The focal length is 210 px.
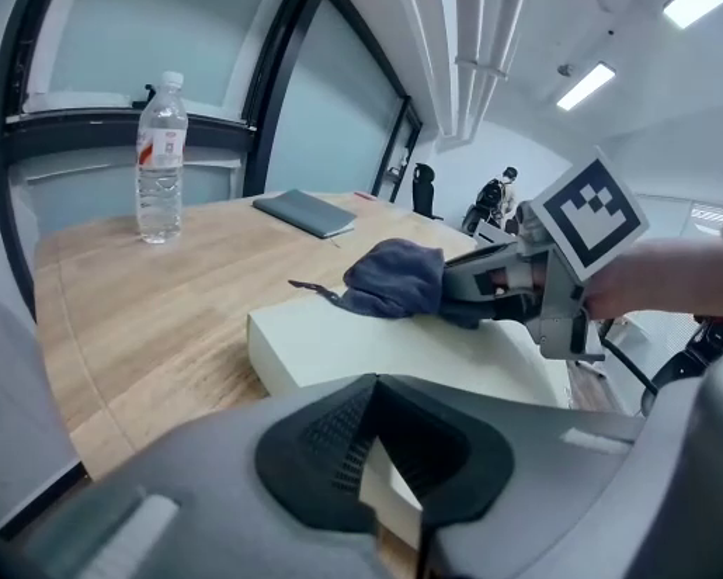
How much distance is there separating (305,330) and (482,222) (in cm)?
188.2

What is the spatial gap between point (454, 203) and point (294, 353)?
397.9 cm

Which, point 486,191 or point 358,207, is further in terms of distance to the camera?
point 486,191

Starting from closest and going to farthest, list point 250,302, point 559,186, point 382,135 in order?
1. point 559,186
2. point 250,302
3. point 382,135

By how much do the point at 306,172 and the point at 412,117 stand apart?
1972 millimetres

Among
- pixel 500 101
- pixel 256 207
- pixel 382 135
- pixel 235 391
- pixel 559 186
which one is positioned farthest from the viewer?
pixel 500 101

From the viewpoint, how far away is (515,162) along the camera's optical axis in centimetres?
283.1

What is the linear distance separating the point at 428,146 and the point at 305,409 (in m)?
3.53

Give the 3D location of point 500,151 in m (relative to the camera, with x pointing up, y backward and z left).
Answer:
(2.422, -2.838, -2.437)

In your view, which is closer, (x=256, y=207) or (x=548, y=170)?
(x=256, y=207)

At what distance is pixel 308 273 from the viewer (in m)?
0.30

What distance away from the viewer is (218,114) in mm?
580

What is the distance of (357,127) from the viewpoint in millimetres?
1404

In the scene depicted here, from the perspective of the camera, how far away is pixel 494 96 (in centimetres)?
246.9

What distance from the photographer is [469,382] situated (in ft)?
0.46

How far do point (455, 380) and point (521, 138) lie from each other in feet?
15.15

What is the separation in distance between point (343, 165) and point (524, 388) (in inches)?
70.38

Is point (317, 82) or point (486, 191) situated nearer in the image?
point (317, 82)

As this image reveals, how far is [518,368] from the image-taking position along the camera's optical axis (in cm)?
15.3

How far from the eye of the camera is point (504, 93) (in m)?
2.39

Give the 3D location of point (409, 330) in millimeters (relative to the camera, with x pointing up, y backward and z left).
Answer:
(-33, -163, -37)

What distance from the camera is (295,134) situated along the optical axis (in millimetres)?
958

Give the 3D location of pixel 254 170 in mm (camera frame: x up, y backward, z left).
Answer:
(510, -798, 475)
